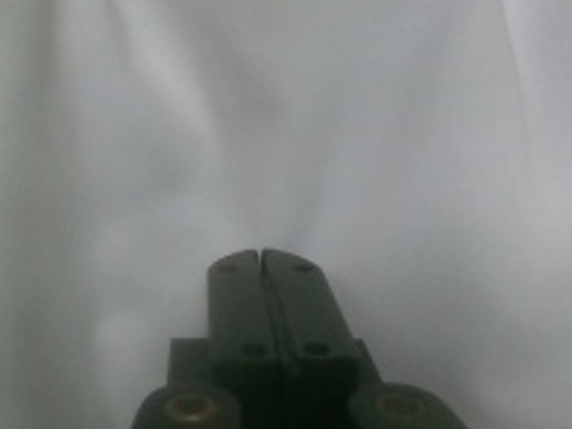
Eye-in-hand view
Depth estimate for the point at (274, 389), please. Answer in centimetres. Around 7.8 centimetres.
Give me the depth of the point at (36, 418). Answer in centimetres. Around 9.3 centimetres.
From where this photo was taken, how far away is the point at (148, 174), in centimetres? Around 10.5 centimetres.
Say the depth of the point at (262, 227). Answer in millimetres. Around 110 millimetres.
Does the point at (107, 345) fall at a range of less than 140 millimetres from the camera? Yes.
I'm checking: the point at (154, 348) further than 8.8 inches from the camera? No.
